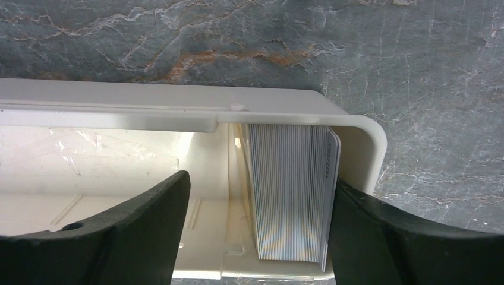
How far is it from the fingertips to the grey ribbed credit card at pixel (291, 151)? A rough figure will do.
45 millimetres.
